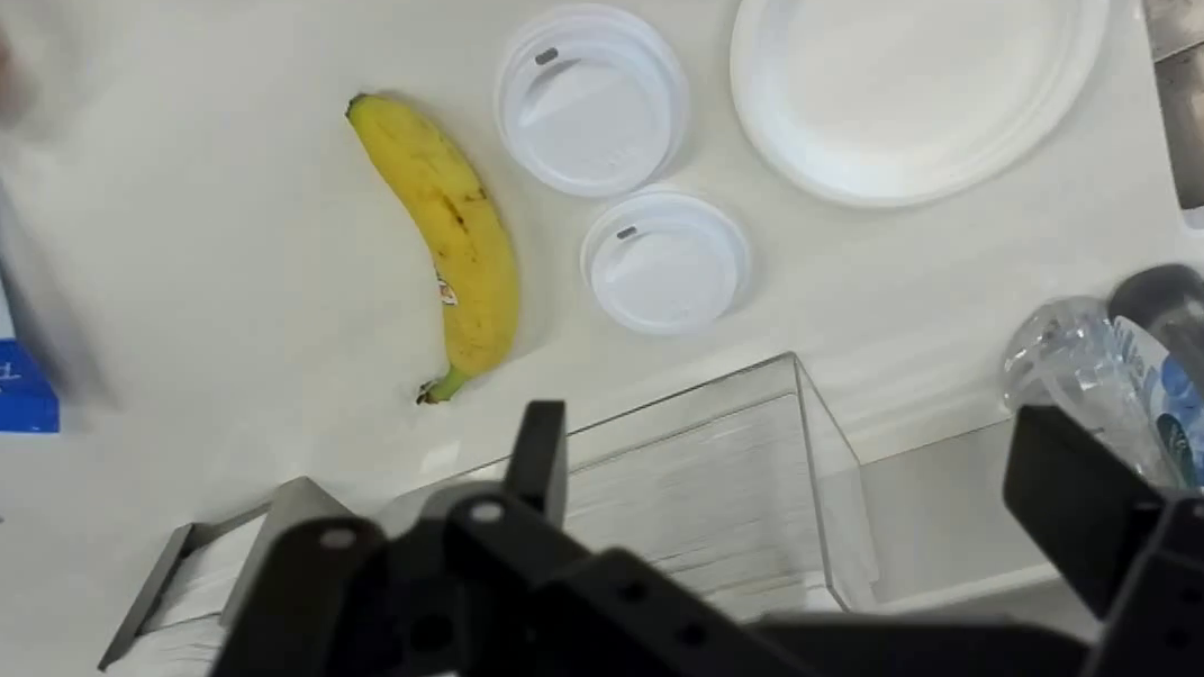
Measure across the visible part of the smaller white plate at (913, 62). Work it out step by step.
Physical span ≈ 15.0 cm
Opposite edges: (730, 78), (1087, 78)
Span in the image = 1087 − 730 = 357 px
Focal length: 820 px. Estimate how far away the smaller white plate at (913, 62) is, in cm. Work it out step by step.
Depth = focal length × physical span ÷ span in the image = 820 × 15.0 ÷ 357 = 34.5 cm
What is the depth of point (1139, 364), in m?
0.398
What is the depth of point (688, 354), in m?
0.474
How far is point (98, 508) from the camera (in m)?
0.590
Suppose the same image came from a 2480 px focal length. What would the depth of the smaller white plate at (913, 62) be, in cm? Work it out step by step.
Depth = focal length × physical span ÷ span in the image = 2480 × 15.0 ÷ 357 = 104.2 cm
